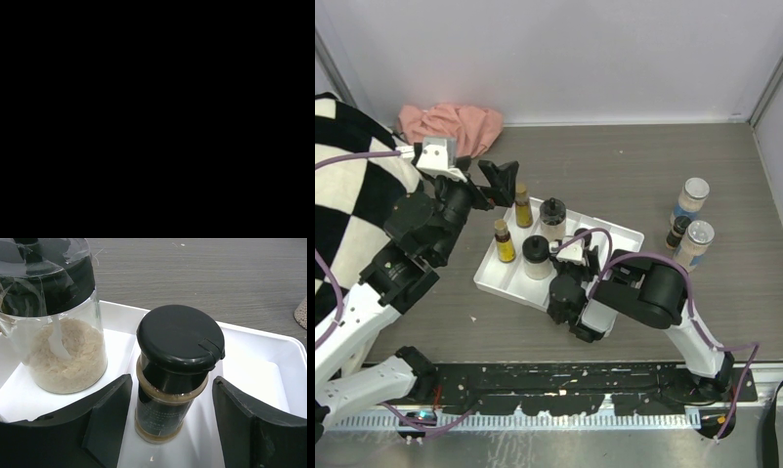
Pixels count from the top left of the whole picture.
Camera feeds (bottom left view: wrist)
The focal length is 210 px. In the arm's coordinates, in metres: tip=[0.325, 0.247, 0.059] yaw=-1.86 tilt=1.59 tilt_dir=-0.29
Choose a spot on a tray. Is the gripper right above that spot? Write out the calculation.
Tray: pixel (266, 368)
Going straight down, the gripper lands at: (170, 380)
Gap right in the picture: about 0.115 m
Gap up in the picture: about 0.058 m
Picture right, in the arm's axes = (cos(yaw), sin(yaw)) = (cos(-1.86), sin(-1.86)) = (-0.285, -0.958)
Picture up, in the arm's axes = (-sin(yaw), cos(yaw)) = (0.958, -0.285)
Move = gap right * picture right + gap up * picture up = 0.115 * (-0.285, -0.958) + 0.058 * (0.958, -0.285) = (0.023, -0.127) m
Goal = tip + move = (0.325, 0.247) + (0.023, -0.127) = (0.348, 0.120) m
Length of the move = sqrt(0.023^2 + (-0.127)^2) = 0.129 m
Lined up (within 0.02 m)? 0.129 >= 0.02, so no
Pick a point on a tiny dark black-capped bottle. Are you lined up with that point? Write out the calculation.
Tiny dark black-capped bottle: pixel (177, 377)
Going straight down, the gripper lands at: (170, 380)
Gap right in the picture: about -0.002 m
Gap up in the picture: about -0.032 m
Picture right, in the arm's axes = (cos(yaw), sin(yaw)) = (cos(-1.86), sin(-1.86)) = (-0.285, -0.958)
Picture up, in the arm's axes = (-sin(yaw), cos(yaw)) = (0.958, -0.285)
Move = gap right * picture right + gap up * picture up = -0.002 * (-0.285, -0.958) + (-0.032) * (0.958, -0.285) = (-0.030, 0.011) m
Goal = tip + move = (0.325, 0.247) + (-0.030, 0.011) = (0.295, 0.258) m
Length of the move = sqrt((-0.030)^2 + 0.011^2) = 0.032 m
Lined up (within 0.02 m)? 0.032 >= 0.02, so no
